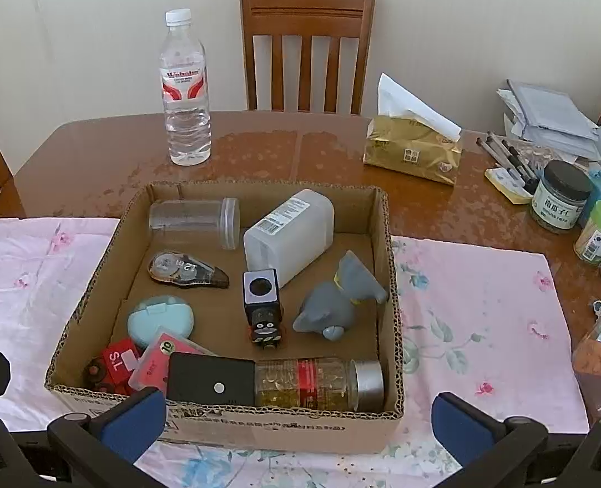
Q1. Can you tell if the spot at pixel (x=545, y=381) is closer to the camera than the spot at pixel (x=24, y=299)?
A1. yes

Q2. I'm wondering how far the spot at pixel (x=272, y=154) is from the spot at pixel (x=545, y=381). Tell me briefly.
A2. About 456 millimetres apart.

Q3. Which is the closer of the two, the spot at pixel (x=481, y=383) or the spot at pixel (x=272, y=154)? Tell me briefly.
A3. The closer one is the spot at pixel (x=481, y=383).

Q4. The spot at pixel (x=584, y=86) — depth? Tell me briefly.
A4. It's 1140 millimetres away.

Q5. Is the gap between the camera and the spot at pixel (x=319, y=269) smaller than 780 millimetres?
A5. yes

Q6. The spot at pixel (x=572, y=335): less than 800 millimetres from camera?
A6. yes

